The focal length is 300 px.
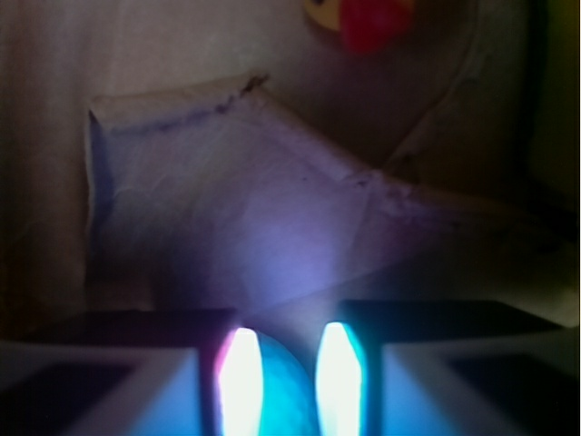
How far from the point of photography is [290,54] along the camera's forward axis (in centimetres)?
5.8

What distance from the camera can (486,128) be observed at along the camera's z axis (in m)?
0.060

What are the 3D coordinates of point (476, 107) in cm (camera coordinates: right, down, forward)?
(4.1, -2.4, 5.9)

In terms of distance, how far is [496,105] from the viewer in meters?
0.058

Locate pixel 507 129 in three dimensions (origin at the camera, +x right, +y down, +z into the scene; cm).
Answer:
(4.9, -2.0, 6.0)

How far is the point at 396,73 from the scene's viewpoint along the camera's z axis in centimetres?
5.8

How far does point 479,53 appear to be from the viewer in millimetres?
55

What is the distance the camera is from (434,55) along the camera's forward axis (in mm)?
56

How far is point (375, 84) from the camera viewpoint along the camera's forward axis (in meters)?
0.059

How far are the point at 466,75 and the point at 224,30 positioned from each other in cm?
4.9

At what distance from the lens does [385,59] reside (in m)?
0.057

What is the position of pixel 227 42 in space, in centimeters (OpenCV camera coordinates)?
(-1.0, -3.6, 5.8)

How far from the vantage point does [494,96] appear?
0.190 feet
